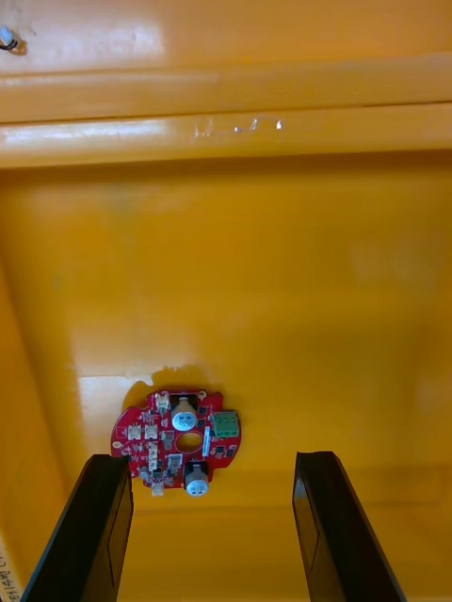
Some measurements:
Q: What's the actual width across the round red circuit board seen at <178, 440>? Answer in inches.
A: Looks like 3.5 in.
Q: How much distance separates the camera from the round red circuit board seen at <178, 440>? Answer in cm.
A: The round red circuit board seen at <178, 440> sits about 25.9 cm away.
